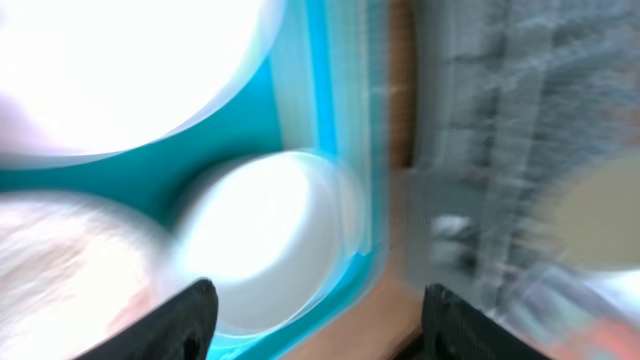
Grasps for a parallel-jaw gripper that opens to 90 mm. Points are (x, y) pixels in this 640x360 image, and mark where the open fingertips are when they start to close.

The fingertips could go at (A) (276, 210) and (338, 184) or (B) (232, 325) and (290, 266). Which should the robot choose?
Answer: A

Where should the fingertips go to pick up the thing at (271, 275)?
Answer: [[271, 201], [334, 173]]

